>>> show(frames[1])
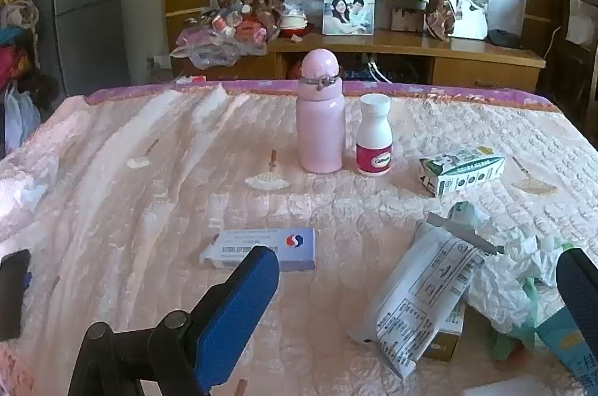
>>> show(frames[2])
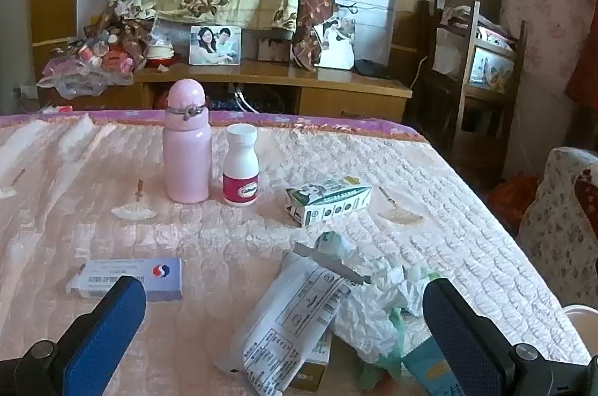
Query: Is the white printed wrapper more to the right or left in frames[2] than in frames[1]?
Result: left
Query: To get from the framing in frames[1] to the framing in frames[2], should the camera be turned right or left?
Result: right
